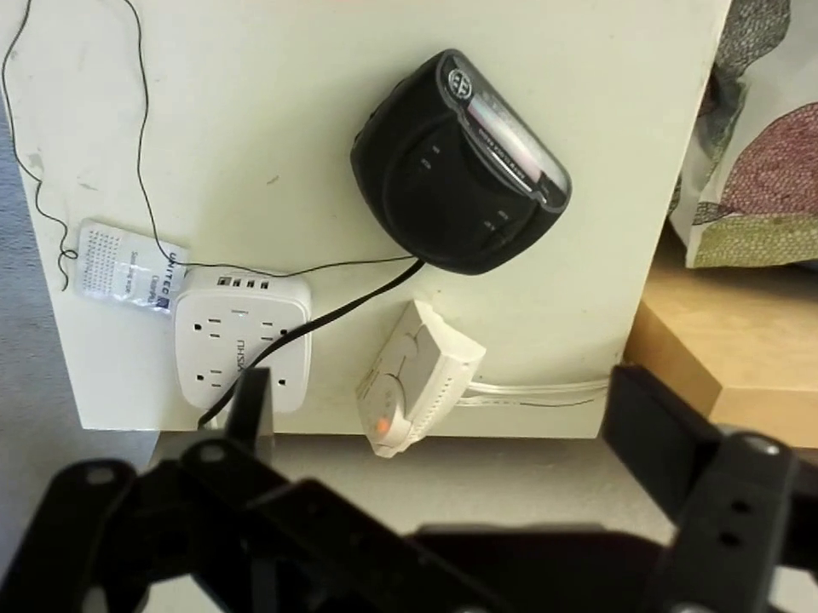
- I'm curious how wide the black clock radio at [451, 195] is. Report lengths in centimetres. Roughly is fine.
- Roughly 13 centimetres
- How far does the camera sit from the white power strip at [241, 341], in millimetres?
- Roughly 456 millimetres
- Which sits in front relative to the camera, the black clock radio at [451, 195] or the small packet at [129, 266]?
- The black clock radio
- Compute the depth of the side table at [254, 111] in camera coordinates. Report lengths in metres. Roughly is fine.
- Roughly 0.41 metres
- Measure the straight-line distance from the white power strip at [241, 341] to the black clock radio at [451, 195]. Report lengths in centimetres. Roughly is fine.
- Roughly 18 centimetres
